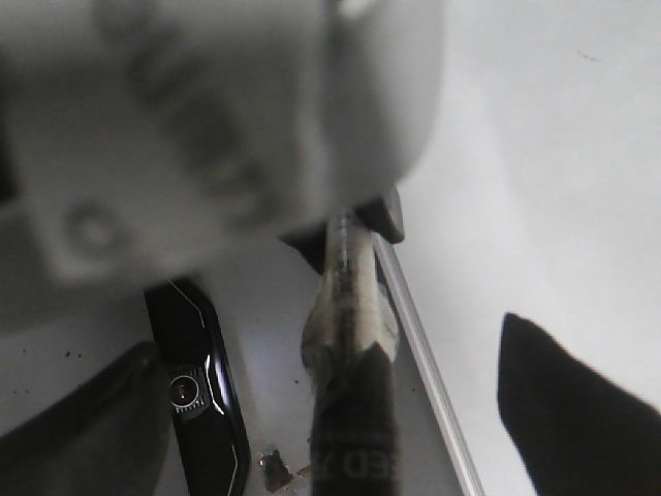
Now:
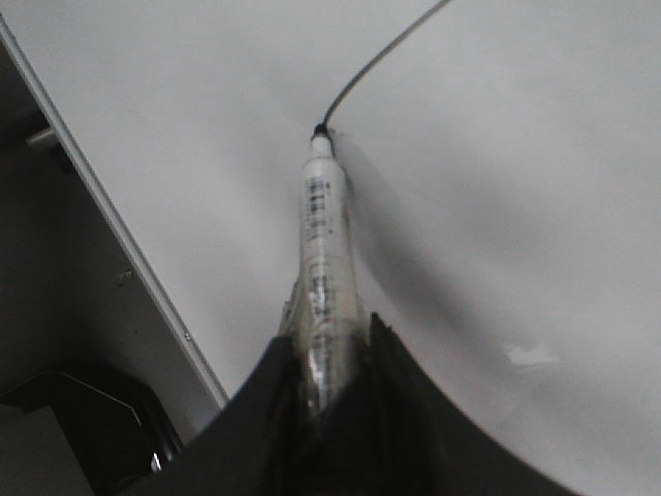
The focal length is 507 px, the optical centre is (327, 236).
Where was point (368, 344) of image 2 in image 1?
on the gripper
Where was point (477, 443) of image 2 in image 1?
on the gripper
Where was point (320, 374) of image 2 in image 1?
moved
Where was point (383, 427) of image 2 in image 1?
on the gripper
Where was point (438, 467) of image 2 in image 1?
on the gripper
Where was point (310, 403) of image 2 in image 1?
on the gripper
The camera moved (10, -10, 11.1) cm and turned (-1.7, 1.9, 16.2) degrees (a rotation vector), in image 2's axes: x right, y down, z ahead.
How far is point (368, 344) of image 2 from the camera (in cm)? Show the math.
Same point in image 1: it moves with the camera, so can't triangulate
Depth ≈ 10.6 cm
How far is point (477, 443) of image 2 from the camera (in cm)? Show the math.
Same point in image 1: it moves with the camera, so can't triangulate
Depth ≈ 7.1 cm
